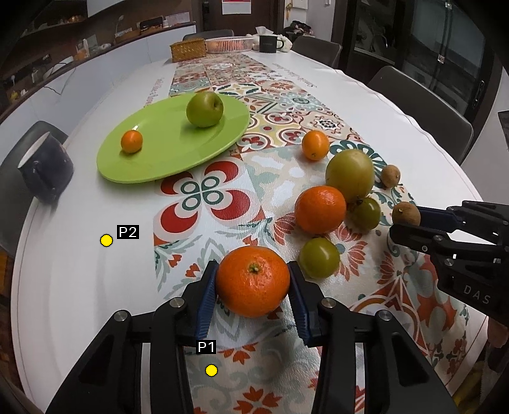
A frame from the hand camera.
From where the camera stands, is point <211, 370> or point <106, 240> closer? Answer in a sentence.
Point <211, 370> is in front.
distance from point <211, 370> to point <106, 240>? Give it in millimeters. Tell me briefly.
Close to 148 mm.
